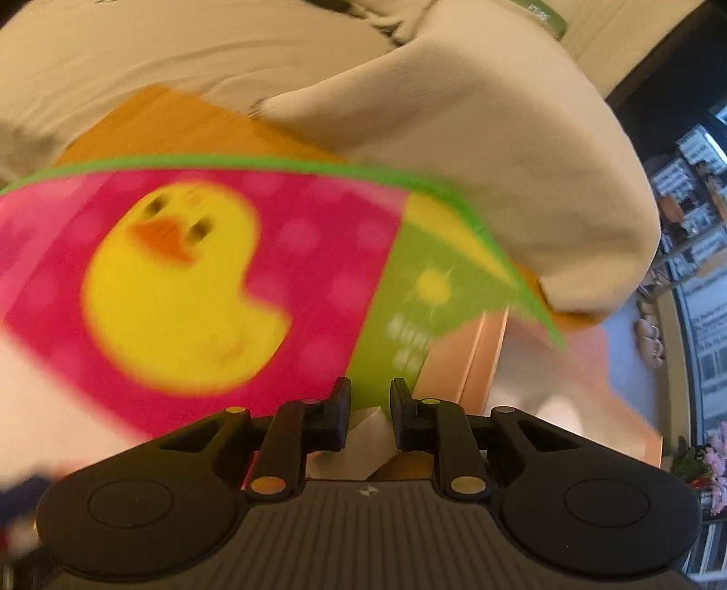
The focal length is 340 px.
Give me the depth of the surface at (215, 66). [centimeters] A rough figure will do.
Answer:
approximately 32cm
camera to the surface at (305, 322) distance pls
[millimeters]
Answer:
approximately 173mm
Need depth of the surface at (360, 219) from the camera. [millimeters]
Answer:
approximately 212mm
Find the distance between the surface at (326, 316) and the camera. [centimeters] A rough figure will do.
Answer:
approximately 18cm
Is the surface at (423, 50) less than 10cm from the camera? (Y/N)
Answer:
N
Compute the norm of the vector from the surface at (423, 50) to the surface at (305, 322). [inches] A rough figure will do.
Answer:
approximately 7in
